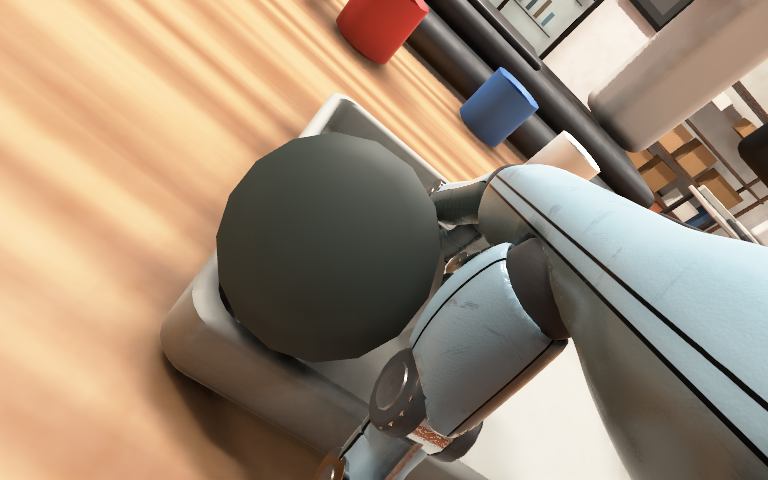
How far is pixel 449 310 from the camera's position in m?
0.110

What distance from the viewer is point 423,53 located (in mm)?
648

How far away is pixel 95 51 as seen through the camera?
0.233 metres

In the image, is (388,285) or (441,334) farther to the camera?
(388,285)

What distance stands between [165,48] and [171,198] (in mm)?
120

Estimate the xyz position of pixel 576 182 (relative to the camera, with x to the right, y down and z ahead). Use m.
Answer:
(0.049, -0.015, 0.119)

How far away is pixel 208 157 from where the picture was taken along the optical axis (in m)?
0.241

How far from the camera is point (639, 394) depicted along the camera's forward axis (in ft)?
0.207

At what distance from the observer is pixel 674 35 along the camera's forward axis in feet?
2.580

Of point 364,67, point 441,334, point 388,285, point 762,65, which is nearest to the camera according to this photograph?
point 441,334

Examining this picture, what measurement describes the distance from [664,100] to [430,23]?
446 mm

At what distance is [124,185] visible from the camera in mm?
196

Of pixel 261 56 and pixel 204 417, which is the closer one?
pixel 204 417

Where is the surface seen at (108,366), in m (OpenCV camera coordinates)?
(-0.089, 0.041, 0.149)

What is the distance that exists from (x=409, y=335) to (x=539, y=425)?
10.6cm

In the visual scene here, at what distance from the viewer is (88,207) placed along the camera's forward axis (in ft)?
0.585

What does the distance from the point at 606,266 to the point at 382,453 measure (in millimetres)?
77

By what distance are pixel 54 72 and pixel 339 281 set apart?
175mm

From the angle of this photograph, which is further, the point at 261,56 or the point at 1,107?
the point at 261,56

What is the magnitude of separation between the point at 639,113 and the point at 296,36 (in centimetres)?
65.4

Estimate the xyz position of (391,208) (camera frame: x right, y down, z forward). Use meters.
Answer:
(0.002, -0.009, 0.137)

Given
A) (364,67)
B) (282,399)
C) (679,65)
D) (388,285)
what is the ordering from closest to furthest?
(388,285) → (282,399) → (364,67) → (679,65)

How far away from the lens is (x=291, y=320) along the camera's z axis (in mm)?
137
